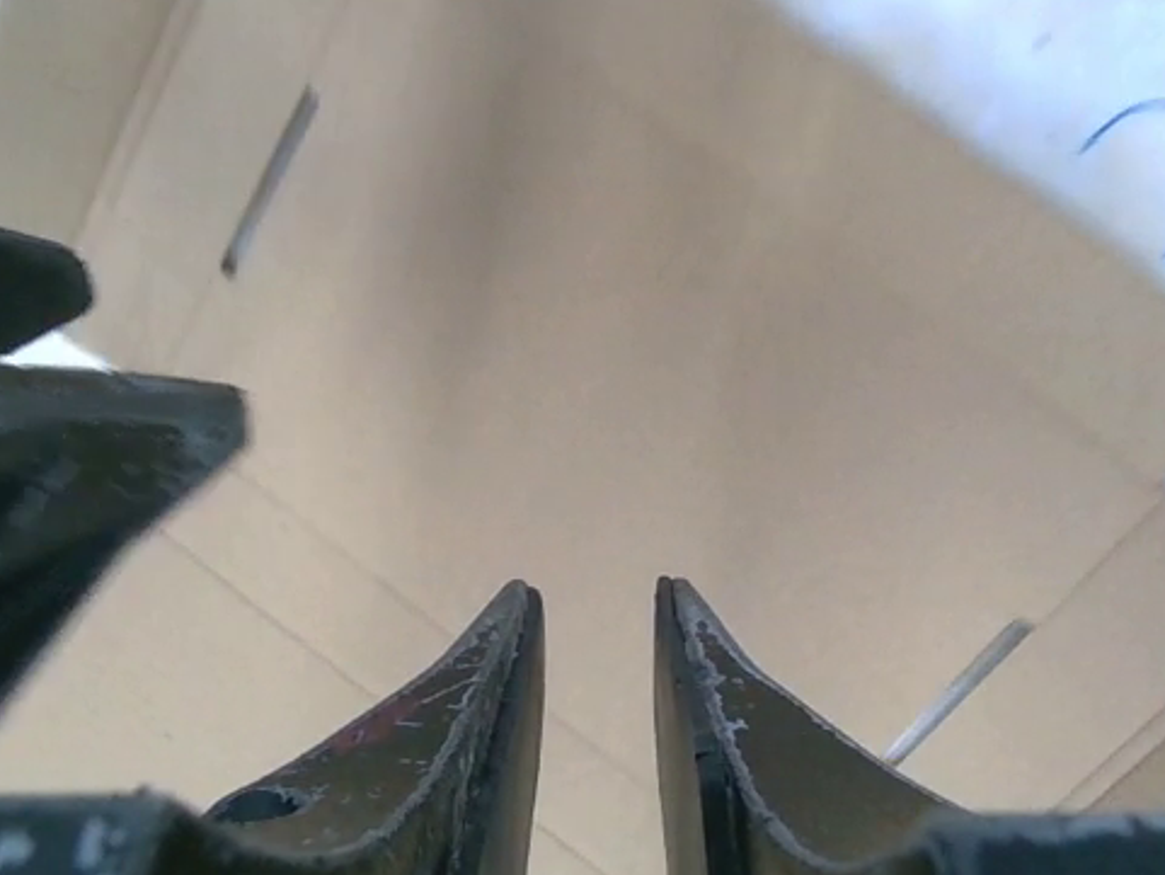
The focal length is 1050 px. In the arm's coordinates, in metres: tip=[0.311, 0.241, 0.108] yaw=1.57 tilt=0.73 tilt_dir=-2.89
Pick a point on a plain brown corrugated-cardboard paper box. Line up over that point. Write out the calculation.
Plain brown corrugated-cardboard paper box: at (643, 326)
Where the gripper would land: (695, 479)
Offset right in the picture ≈ -0.012 m
Offset up in the picture ≈ 0.035 m
Picture right, in the arm's axes = (cos(yaw), sin(yaw)) = (cos(1.57), sin(1.57)) = (0.001, 1.000)
Picture up, in the arm's axes = (-sin(yaw), cos(yaw)) = (-1.000, 0.001)
Move = offset right × picture right + offset up × picture up = -0.012 × (0.001, 1.000) + 0.035 × (-1.000, 0.001) = (-0.035, -0.012) m
Goal = tip + move = (0.311, 0.241) + (-0.035, -0.012) = (0.276, 0.229) m
Distance to move = √((-0.035)² + (-0.012)²) = 0.037 m
Lined up before the move (within 0.02 m)? 0.037 ≥ 0.02, so no
